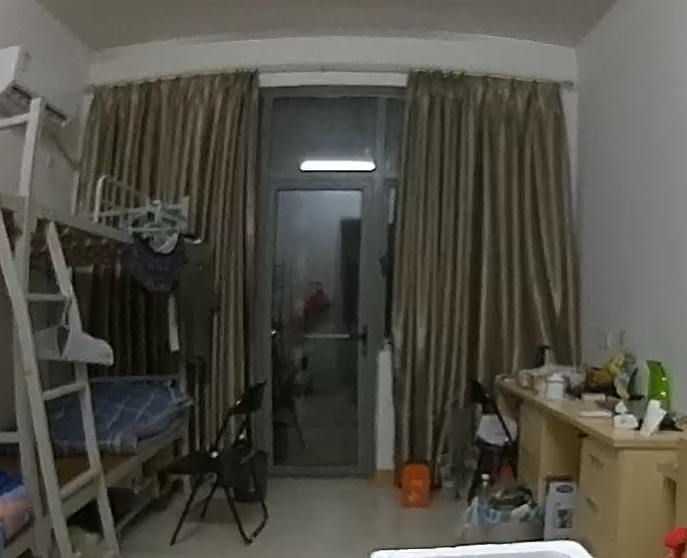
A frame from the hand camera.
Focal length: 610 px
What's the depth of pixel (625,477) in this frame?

1.70 m from the camera.

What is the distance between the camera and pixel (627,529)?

Close to 1.69 m.

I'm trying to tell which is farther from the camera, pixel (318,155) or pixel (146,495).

The farther one is pixel (318,155).

